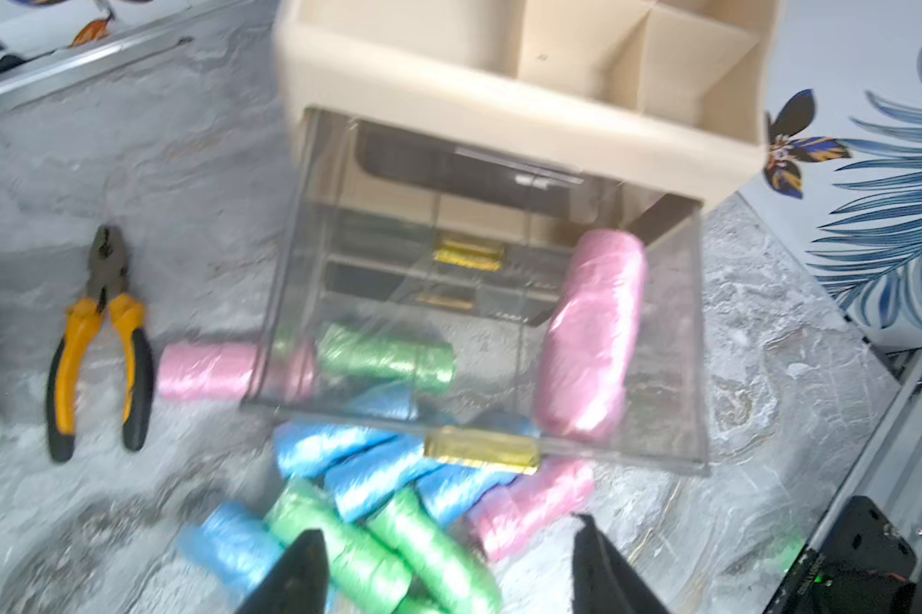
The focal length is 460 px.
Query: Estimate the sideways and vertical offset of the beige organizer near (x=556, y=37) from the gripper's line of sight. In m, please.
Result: 0.048 m to the right and 0.093 m up should do it.
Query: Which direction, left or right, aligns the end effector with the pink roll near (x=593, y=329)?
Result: Right for the pink roll near (x=593, y=329).
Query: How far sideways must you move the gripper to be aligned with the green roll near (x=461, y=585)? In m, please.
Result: Should be 0.005 m to the right.
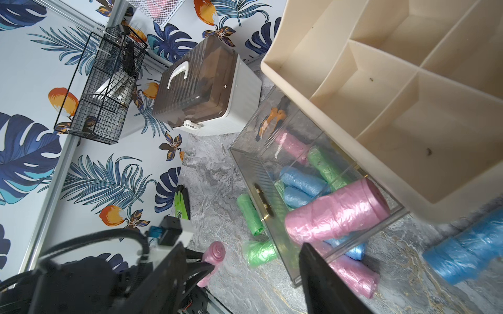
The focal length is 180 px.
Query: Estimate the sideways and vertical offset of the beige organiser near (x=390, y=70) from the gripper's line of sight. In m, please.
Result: 0.100 m to the right and 0.082 m up should do it.
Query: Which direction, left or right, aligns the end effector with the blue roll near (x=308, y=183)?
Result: Right for the blue roll near (x=308, y=183).
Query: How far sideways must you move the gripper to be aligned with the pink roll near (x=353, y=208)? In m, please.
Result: Should be 0.100 m to the right.
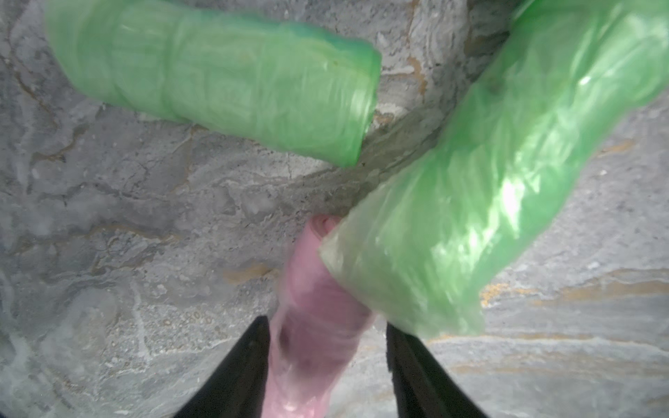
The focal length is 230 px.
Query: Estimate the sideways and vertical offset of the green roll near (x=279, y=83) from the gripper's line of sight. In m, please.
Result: 0.014 m to the left and 0.085 m up should do it.
